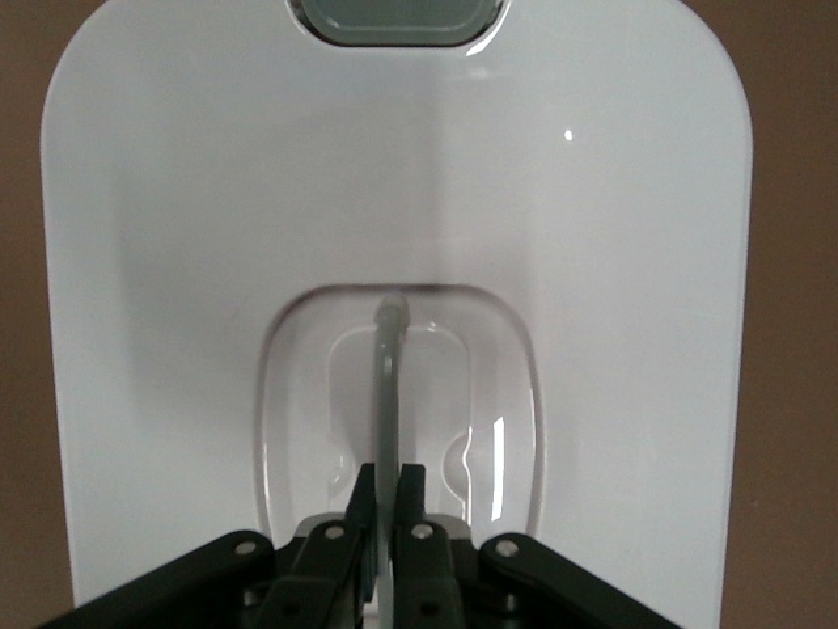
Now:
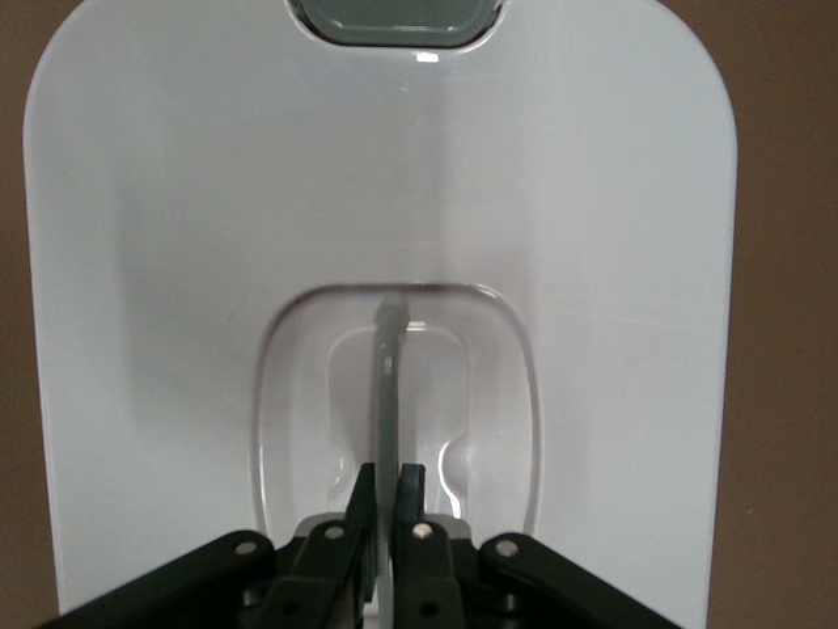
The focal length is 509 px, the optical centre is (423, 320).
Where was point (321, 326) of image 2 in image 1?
[320, 327]
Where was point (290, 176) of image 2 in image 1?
[286, 177]
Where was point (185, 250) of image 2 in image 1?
[183, 254]
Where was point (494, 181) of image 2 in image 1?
[490, 178]
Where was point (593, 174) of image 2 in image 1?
[589, 169]
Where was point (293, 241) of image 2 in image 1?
[291, 242]
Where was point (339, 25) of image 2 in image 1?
[337, 26]
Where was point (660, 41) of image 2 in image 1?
[654, 34]
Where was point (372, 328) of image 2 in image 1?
[372, 327]
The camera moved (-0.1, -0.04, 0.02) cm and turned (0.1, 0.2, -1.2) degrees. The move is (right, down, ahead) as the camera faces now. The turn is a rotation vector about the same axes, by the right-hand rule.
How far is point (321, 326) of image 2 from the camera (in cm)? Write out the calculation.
In image 1: (320, 327)
Lens distortion: small
Without the rotation = (320, 327) rotated by (-0.1, -0.2, 1.2) degrees = (318, 326)
Disparity in x = 318 - 321 = -3 px, too small to triangulate
Depth by eye ≈ 17.7 cm
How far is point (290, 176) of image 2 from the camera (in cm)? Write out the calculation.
In image 1: (286, 177)
Lens distortion: small
Without the rotation = (286, 177) rotated by (-0.1, -0.2, 1.2) degrees = (287, 175)
Disparity in x = 287 - 290 = -3 px, too small to triangulate
Depth by eye ≈ 16.5 cm
